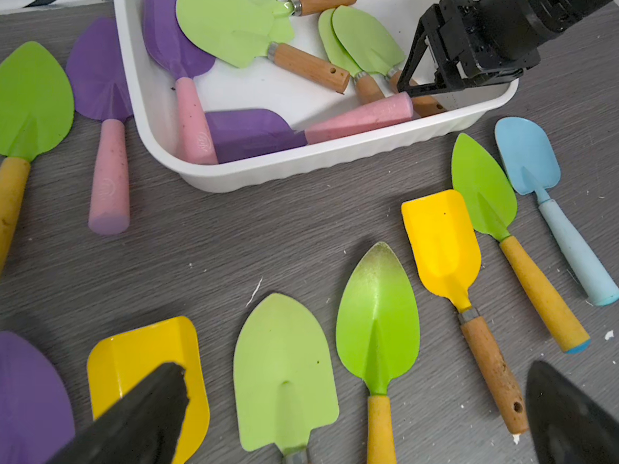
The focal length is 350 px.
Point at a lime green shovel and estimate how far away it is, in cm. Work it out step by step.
Pixel: (283, 373)
Endpoints: (236, 409), (337, 398)
Span in pixels = sqrt((337 - 236)**2 + (409 - 398)**2) = 102 px
Real span ~ 7.3 cm
Distance = focal length * real span / span in pixels = 350 * 7.3 / 102 = 25.0 cm
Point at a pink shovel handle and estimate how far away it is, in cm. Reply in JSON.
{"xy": [111, 203], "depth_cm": 26.0}
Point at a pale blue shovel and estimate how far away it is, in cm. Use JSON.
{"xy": [524, 143], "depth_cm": 40.9}
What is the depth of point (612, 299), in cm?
32.8
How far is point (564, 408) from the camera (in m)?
0.078
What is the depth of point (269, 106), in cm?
35.9
